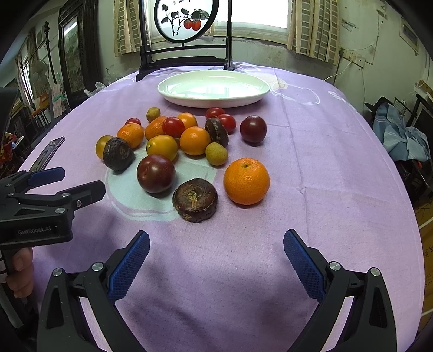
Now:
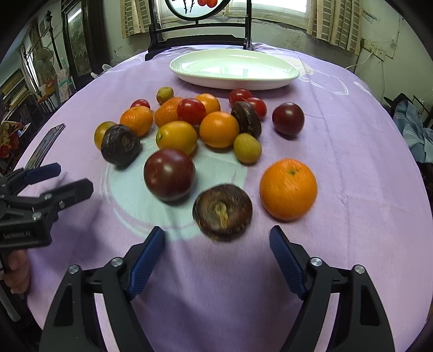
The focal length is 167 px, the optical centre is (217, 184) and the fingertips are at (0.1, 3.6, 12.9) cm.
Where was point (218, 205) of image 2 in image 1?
[191, 193]
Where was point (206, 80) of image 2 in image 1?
[187, 101]
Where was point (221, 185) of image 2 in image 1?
[193, 179]
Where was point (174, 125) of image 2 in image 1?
[160, 138]
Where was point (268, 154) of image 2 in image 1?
[234, 158]
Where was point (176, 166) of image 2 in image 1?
[161, 166]
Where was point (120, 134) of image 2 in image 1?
[118, 145]
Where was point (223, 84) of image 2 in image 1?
[201, 104]
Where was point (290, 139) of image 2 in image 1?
[255, 146]
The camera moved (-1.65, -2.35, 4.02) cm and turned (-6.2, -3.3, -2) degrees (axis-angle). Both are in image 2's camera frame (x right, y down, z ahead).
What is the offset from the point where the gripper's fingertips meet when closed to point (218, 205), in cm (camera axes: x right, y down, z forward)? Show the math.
In image 1: (191, 193)
Lens distortion: small
With the camera's turn undone = (191, 193) rotated by (6.2, 3.3, 2) degrees = (201, 174)
Disparity in y = 174 - 205 = -31 px
Pixels from centre = 174 - 184 = -10 px
Depth = (focal length * move down - pixels from centre * move ahead) / disparity = (167 * (-2.35) - (-10) * 4.02) / (-31) = (-392.45 - (-40.2)) / (-31) = -352.25 / (-31) = 11.4 cm
Right of the camera = (x - centre x) * depth / focal length = (218 - 217) * 11.4 / 167 = 0.1 cm
Down from the camera = (y - centre y) * depth / focal length = (205 - 184) * 11.4 / 167 = 1.4 cm
From the fingertips = (right, down, depth) - fingertips = (0.1, 1.4, 11.4) - (0.1, 3.6, 12.9) = (0.0, -2.2, -1.5) cm
Between the fingers? no
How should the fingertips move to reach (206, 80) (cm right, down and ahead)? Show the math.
In image 1: (187, 101)
Lens distortion: too large to triangulate
Estimated depth ≈ 20.6 cm
Right of the camera ≈ -1.6 cm
Down from the camera ≈ -14.9 cm
From the fingertips = (right, down, depth) - fingertips = (-1.6, -14.9, 20.6) - (0.1, 3.6, 12.9) = (-1.7, -18.5, 7.7) cm
Between the fingers? no
